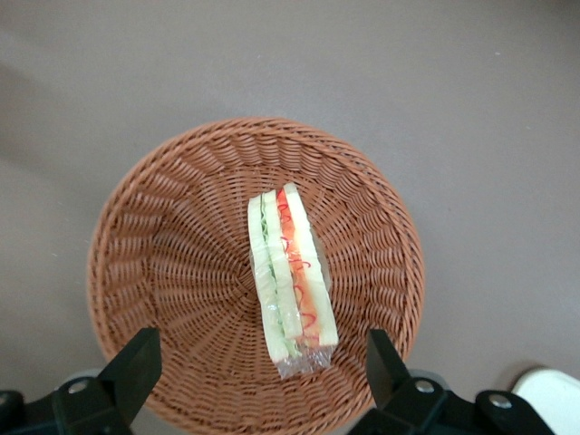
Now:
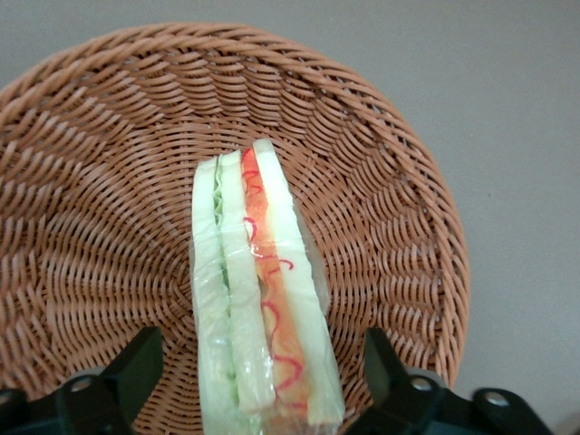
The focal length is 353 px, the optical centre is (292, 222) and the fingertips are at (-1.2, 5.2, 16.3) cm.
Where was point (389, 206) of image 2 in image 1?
[373, 222]
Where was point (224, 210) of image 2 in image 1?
[268, 232]
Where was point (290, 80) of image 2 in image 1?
[306, 147]
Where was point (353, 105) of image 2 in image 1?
[346, 164]
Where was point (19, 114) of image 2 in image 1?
[146, 178]
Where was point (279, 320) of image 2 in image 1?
[303, 294]
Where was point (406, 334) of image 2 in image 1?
[387, 306]
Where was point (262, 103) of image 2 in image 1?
[288, 159]
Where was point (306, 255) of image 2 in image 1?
[318, 258]
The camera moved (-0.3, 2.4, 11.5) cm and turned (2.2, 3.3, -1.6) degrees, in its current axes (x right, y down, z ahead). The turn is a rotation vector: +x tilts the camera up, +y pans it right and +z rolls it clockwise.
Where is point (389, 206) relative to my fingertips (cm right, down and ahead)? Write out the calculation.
Match in image 1: (373, 222)
Lens distortion: small
With the camera's turn undone = (373, 222) rotated by (-2.2, -3.3, 1.6) degrees = (352, 237)
Parallax in x = 352 - 389 = -37 px
Pixels from centre = 352 - 292 = 60 px
Depth = (focal length * move right - pixels from centre * move ahead) / parallax = (353 * (-0.3) - 60 * 11.5) / (-37) = (-105.9 - 690) / (-37) = -795.9 / (-37) = 21.5 cm
Right of the camera = (x - centre x) * depth / focal length = (389 - 292) * 21.5 / 353 = 5.9 cm
Down from the camera = (y - centre y) * depth / focal length = (206 - 222) * 21.5 / 353 = -1.0 cm
From the fingertips = (right, down, depth) - fingertips = (5.9, -1.0, 21.5) - (-1.2, 5.2, 16.3) = (7.1, -6.2, 5.2) cm
If I closed now, would that point be between the fingertips? no
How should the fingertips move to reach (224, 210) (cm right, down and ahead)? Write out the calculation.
Match in image 1: (268, 232)
Lens distortion: small
With the camera's turn undone = (268, 232) rotated by (-2.2, -3.3, 1.6) degrees = (247, 245)
Parallax in y = 245 - 210 = 35 px
Pixels from centre = 245 - 222 = 23 px
Depth = (focal length * move down - pixels from centre * move ahead) / parallax = (353 * 2.4 - 23 * 11.5) / 35 = (847.2 - 264.5) / 35 = 582.7 / 35 = 16.6 cm
Right of the camera = (x - centre x) * depth / focal length = (224 - 292) * 16.6 / 353 = -3.2 cm
Down from the camera = (y - centre y) * depth / focal length = (210 - 222) * 16.6 / 353 = -0.6 cm
From the fingertips = (right, down, depth) - fingertips = (-3.2, -0.6, 16.6) - (-1.2, 5.2, 16.3) = (-2.0, -5.8, 0.3) cm
If I closed now, would that point be between the fingertips? no
